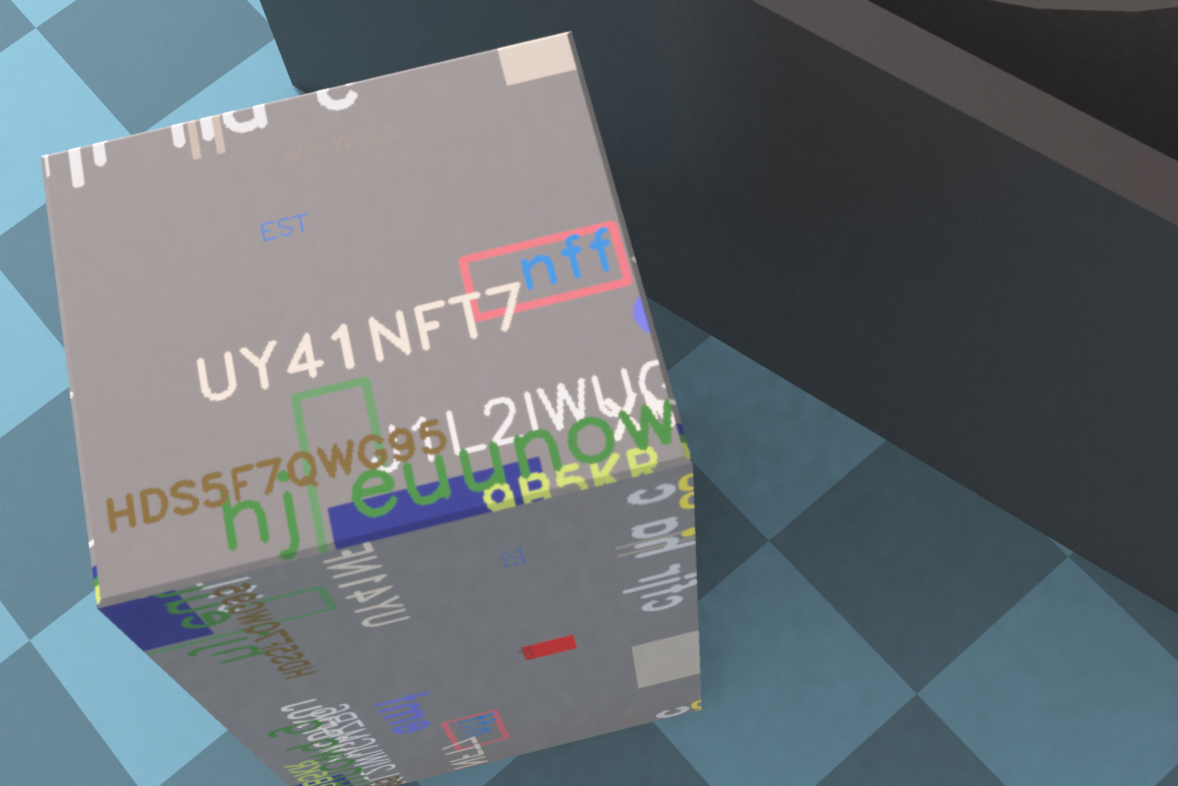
The estimated depth of point 36,434 from the camera is 0.37 m.
The estimated depth of the box at 381,421 from the camera is 0.23 m.
The estimated depth of point 134,732 from the camera is 0.34 m.
The estimated depth of point 273,631 from the camera is 0.24 m.
The estimated depth of point 912,629 from the camera is 0.34 m.
The estimated depth of point 271,501 from the camera is 0.22 m.
